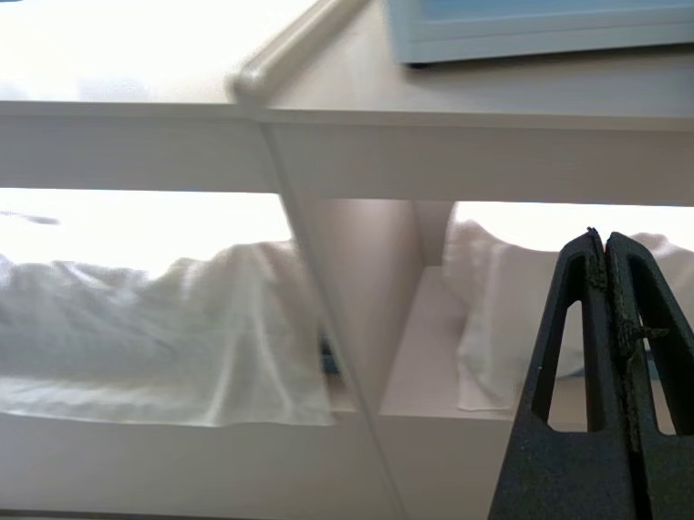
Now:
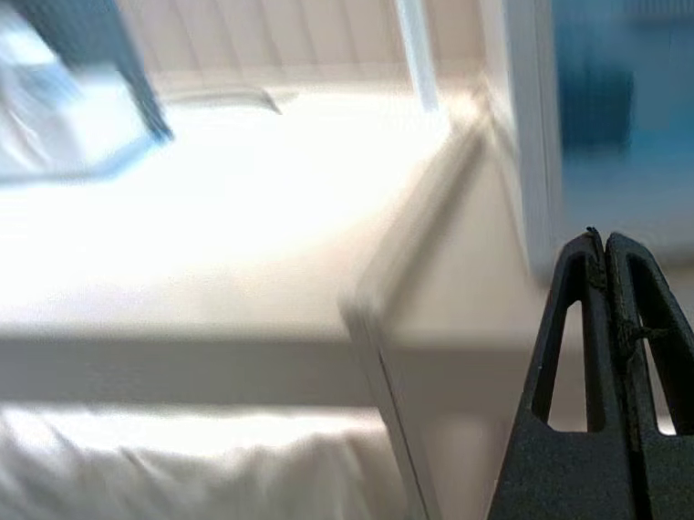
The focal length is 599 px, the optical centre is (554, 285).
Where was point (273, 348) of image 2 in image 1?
[171, 117]
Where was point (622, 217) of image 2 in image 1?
[473, 15]
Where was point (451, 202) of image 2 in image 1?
[343, 20]
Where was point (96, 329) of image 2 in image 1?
[8, 96]
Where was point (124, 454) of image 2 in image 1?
[56, 265]
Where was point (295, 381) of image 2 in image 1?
[194, 152]
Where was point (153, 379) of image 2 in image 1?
[67, 149]
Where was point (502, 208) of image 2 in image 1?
[387, 26]
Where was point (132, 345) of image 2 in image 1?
[44, 112]
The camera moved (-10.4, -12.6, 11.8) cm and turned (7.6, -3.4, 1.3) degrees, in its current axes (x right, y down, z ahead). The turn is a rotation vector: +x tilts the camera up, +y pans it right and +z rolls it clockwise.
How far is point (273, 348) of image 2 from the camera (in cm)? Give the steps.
In image 1: (171, 117)
Lens distortion: small
With the camera's turn undone = (171, 117) rotated by (-7.6, 3.4, -1.3) degrees = (226, 212)
Disparity in y = 212 − 348 = -136 px
Pixels from centre = 212 − 285 = -73 px
Depth = (focal length × move down − pixels from centre × move ahead) ÷ disparity = (599 × (-12.6) − (-73) × 11.8) ÷ (-136) = (-7547.4 − (-861.4)) ÷ (-136) = -6686 ÷ (-136) = 49.2 cm
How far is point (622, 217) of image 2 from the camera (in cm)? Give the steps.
In image 1: (473, 15)
Lens distortion: small
With the camera's turn undone = (473, 15) rotated by (-7.6, 3.4, -1.3) degrees = (507, 108)
Disparity in x = 507 − 622 = -115 px
Pixels from centre = 507 − 554 = -47 px
Depth = (focal length × move right − pixels from centre × move ahead) ÷ disparity = (599 × (-10.4) − (-47) × 11.8) ÷ (-115) = (-6229.6 − (-554.6)) ÷ (-115) = -5675 ÷ (-115) = 49.3 cm
